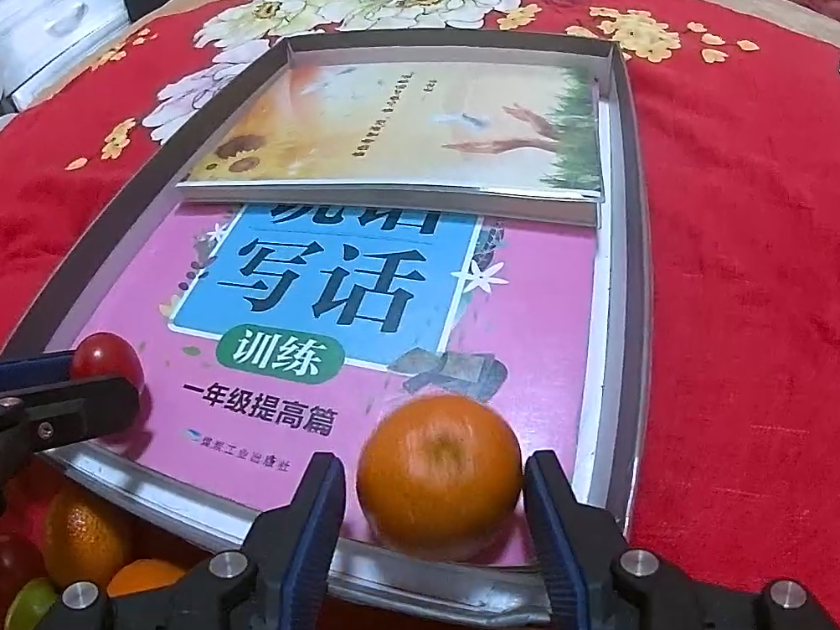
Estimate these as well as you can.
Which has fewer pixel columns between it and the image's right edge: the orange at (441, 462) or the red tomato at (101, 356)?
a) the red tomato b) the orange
b)
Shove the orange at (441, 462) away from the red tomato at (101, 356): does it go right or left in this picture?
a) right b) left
a)
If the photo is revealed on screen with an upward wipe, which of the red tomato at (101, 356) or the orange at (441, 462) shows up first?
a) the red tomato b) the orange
b)
